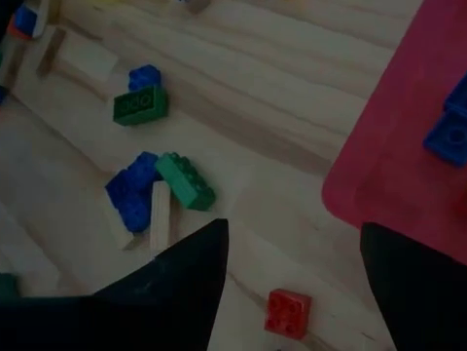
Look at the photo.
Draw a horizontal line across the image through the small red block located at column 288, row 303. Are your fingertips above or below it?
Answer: Above
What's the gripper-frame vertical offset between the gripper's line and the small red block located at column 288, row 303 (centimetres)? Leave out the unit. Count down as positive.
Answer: +13.4
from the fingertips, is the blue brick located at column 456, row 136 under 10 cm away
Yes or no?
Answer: No
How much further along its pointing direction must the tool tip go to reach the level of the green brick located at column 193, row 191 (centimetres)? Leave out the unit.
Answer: 18.0
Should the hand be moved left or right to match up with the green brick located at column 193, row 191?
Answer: left
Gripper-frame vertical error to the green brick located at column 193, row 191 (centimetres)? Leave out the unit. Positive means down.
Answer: +6.3
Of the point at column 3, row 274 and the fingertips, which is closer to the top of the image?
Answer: The fingertips
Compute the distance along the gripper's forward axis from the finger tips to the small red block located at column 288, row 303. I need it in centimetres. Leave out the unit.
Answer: 11.2
